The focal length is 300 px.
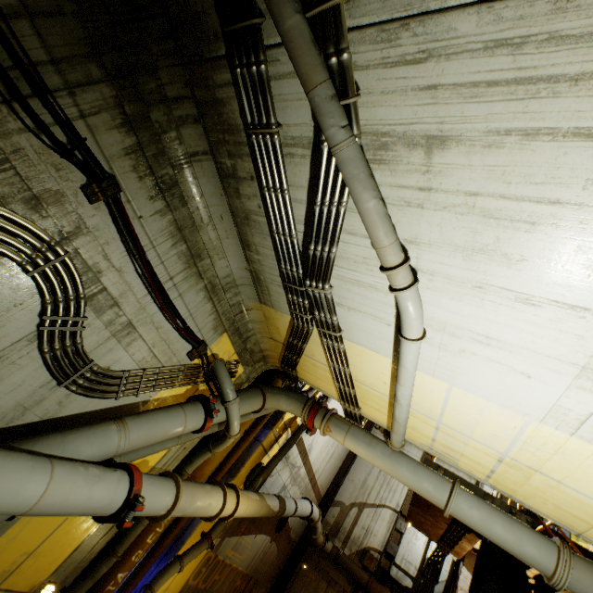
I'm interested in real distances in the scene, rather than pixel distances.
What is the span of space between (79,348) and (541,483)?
21.0 feet

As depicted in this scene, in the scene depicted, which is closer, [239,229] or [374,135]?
[374,135]

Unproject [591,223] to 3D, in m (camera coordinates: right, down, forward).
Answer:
(2.08, -0.51, 2.09)

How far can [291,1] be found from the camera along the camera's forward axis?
2.18 metres

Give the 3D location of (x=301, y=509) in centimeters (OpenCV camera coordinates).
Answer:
(16, 663, 924)

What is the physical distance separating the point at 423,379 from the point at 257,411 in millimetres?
3748

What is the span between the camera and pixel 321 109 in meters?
2.47

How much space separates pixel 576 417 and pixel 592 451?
0.54 metres

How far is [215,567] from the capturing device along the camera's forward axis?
8469mm

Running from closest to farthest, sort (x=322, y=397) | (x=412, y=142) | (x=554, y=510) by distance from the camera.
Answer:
(x=412, y=142), (x=554, y=510), (x=322, y=397)

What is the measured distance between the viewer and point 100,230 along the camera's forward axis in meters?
3.63

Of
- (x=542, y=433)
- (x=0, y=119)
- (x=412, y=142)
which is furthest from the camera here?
(x=542, y=433)

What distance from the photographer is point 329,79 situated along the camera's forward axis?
7.86 feet

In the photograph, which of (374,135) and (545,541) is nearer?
(374,135)

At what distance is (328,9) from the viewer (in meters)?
2.16

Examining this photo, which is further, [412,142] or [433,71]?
[412,142]

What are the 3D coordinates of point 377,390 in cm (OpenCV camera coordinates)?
(141, 164, 516)

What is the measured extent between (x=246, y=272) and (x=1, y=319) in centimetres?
324

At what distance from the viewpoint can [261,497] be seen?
22.9ft

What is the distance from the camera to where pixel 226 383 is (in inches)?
213

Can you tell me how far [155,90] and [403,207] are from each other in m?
3.29

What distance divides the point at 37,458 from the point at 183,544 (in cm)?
583

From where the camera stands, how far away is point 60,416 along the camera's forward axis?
391 cm
